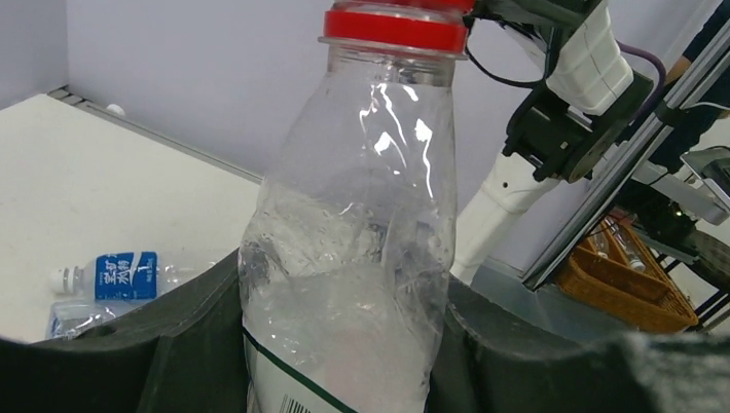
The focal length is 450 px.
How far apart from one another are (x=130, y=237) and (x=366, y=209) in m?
0.661

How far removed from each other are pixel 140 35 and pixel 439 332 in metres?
0.912

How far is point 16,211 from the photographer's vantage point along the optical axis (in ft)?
1.997

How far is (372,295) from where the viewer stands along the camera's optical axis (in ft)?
0.283

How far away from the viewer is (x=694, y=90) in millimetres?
649

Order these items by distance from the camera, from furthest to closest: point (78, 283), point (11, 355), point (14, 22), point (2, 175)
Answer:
point (14, 22) > point (2, 175) > point (78, 283) > point (11, 355)

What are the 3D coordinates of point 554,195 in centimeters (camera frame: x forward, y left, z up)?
(84.0, -35.4, 2.0)

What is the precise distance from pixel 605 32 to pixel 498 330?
35.9cm

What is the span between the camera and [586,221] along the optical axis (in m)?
0.819

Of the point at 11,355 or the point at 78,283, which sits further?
the point at 78,283

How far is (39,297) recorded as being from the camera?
52.7 centimetres

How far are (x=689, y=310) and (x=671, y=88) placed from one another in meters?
0.516

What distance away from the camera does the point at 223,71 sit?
81.9 cm

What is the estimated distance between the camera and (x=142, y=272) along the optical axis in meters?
0.540

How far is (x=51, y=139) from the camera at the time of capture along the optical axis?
73.9 centimetres

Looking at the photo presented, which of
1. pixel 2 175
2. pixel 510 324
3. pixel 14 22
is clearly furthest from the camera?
pixel 14 22

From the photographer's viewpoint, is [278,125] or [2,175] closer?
[2,175]

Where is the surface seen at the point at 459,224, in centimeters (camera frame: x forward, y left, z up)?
(55.9, -11.7, -2.2)

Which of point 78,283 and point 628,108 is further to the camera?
point 78,283

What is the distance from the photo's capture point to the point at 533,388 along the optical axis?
0.163 feet

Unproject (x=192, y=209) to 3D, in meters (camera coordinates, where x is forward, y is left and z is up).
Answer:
(0.737, 0.290, -0.004)

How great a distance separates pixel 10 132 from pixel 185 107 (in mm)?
292

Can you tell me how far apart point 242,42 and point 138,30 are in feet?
0.679
